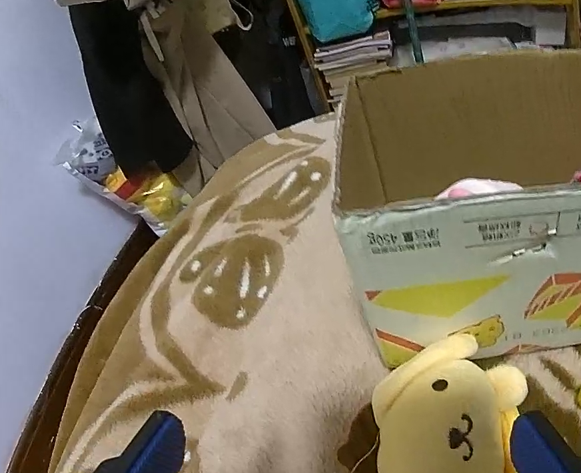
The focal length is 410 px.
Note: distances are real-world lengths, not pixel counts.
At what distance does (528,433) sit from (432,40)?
105.0cm

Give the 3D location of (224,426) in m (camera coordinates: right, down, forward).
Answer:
(-0.044, 0.114, 0.232)

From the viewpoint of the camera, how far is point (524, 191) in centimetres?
11.9

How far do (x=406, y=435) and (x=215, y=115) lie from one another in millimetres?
991

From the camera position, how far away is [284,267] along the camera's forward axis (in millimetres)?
316

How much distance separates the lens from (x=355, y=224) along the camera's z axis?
0.464 ft

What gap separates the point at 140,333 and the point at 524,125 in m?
0.344

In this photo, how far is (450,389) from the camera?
0.150m

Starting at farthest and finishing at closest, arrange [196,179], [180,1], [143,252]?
[143,252], [196,179], [180,1]

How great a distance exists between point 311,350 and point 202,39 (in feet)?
2.916

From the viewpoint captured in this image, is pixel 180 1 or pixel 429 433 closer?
pixel 429 433

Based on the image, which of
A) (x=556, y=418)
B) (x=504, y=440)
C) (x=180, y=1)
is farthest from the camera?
(x=180, y=1)

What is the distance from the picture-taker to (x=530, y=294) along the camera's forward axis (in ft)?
0.501

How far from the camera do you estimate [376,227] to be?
0.458ft

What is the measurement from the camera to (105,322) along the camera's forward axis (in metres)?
0.433

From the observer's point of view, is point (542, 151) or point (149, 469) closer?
point (149, 469)

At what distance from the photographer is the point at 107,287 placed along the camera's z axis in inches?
43.66

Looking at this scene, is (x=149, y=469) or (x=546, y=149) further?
(x=546, y=149)

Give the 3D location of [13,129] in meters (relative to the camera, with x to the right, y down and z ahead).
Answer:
(-0.694, -0.290, 0.833)

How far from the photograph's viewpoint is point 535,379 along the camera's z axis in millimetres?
176

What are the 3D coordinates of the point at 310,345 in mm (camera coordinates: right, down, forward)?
(12, 67, 249)

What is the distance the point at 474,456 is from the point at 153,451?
0.117 meters

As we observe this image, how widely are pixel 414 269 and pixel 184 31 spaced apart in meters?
0.936
